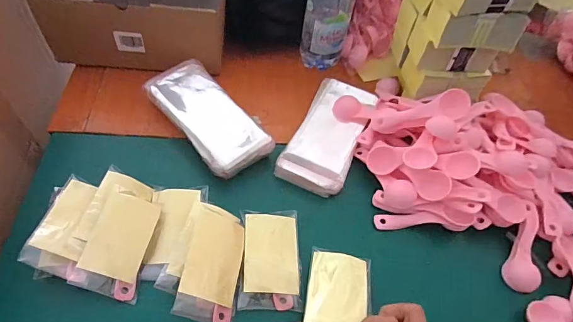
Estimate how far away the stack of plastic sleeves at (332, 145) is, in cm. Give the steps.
Endpoints: (346, 83), (303, 189)
Actual size ≈ 15.9 cm
Size in the image = √((346 - 303)² + (189 - 83)²) = 114 px
Focal length ≈ 370 px
Distance = focal length · actual size / size in the image = 370 · 15.9 / 114 = 51.6 cm
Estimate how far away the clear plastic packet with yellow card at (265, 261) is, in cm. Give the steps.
Endpoints: (269, 213), (268, 310)
Actual size ≈ 11.0 cm
Size in the image = √((269 - 268)² + (310 - 213)²) = 97 px
Distance = focal length · actual size / size in the image = 370 · 11.0 / 97 = 42.0 cm
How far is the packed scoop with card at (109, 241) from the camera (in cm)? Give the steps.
Endpoints: (134, 196), (100, 293)
Actual size ≈ 11.4 cm
Size in the image = √((134 - 100)² + (293 - 196)²) = 103 px
Distance = focal length · actual size / size in the image = 370 · 11.4 / 103 = 41.0 cm
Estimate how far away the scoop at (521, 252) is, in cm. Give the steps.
Endpoints: (528, 210), (531, 293)
Actual size ≈ 9.8 cm
Size in the image = √((531 - 528)² + (293 - 210)²) = 83 px
Distance = focal length · actual size / size in the image = 370 · 9.8 / 83 = 43.7 cm
